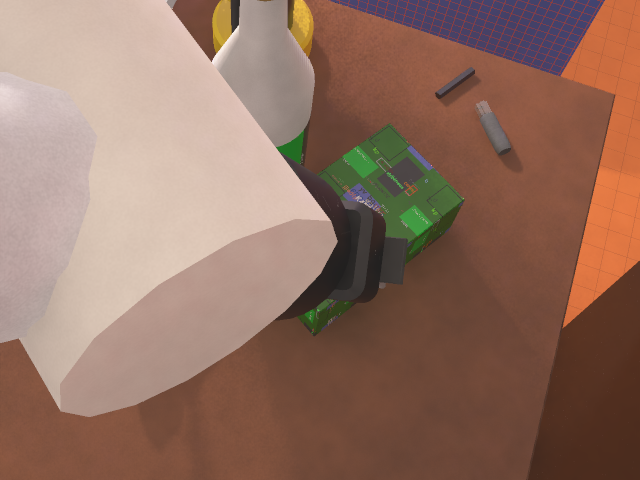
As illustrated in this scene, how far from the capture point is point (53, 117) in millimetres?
197

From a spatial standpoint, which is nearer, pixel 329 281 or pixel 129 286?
pixel 129 286

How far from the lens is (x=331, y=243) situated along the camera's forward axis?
0.24 meters

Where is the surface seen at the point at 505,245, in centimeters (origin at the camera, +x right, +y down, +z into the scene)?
(17.1, 0.5, 75.2)

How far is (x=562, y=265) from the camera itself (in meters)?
0.75

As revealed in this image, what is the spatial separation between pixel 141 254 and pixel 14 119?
4.3 cm

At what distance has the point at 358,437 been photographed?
669 millimetres

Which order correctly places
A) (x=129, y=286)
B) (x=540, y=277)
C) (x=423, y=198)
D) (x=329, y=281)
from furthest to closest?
(x=540, y=277) → (x=423, y=198) → (x=329, y=281) → (x=129, y=286)

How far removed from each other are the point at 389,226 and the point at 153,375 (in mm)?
454

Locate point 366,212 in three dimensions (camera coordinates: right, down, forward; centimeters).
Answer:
(2.1, -1.2, 36.2)

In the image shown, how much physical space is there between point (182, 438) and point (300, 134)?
0.859 feet

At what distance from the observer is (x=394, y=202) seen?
68.9 centimetres

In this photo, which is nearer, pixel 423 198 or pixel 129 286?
pixel 129 286

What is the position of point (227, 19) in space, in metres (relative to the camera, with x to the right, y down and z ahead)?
(-0.089, -0.213, 0.789)

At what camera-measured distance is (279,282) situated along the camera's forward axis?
241 millimetres

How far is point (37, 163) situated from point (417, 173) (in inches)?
21.15

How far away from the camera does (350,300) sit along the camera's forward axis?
1.187 feet

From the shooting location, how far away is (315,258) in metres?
0.24

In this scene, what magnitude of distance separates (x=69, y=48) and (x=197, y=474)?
49.7 cm

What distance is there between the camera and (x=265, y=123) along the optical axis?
56.9 cm

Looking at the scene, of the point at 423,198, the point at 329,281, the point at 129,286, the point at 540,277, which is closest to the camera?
the point at 129,286

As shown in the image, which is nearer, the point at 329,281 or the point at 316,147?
the point at 329,281

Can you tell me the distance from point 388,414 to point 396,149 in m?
0.23
